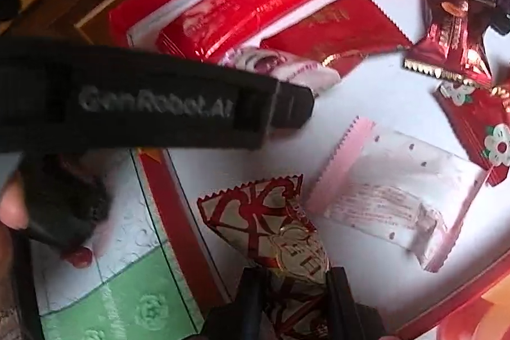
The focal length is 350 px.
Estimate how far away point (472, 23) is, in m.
0.15
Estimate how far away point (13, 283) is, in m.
0.17
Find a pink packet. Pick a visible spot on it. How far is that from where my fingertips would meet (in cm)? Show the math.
Where the fingertips would meet: at (293, 284), depth ~ 12.9 cm
Pink packet: at (392, 186), depth ~ 14.4 cm
Ahead = object depth - fingertip depth = 14.4 - 12.9 = 1.5 cm
Right of the fingertips ~ 4.2 cm
Down from the fingertips ~ -3.8 cm
Distance = sqrt(ahead**2 + right**2 + down**2) = sqrt(1.5**2 + 4.2**2 + (-3.8)**2) = 5.9 cm
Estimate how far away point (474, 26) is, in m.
0.15
